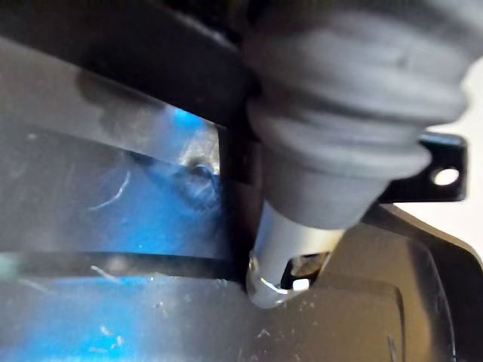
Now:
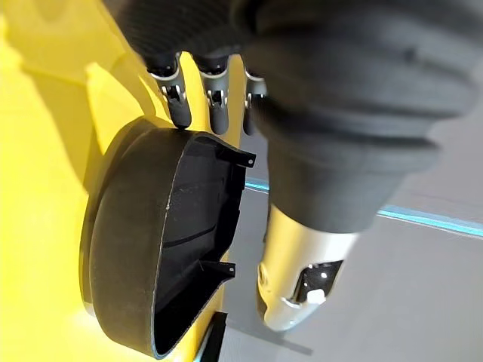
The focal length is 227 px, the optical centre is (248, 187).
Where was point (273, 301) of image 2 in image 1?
moved
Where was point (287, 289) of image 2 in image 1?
moved
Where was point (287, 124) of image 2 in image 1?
on the gripper
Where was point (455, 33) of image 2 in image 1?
on the gripper
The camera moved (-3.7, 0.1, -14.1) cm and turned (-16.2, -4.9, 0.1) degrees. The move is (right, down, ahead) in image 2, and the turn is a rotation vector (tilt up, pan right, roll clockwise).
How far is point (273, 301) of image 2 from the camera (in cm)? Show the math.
Same point in image 1: it moved, so can't triangulate
Depth ≈ 8.0 cm
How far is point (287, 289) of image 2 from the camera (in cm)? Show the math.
Same point in image 1: it moved, so can't triangulate
Depth ≈ 7.3 cm
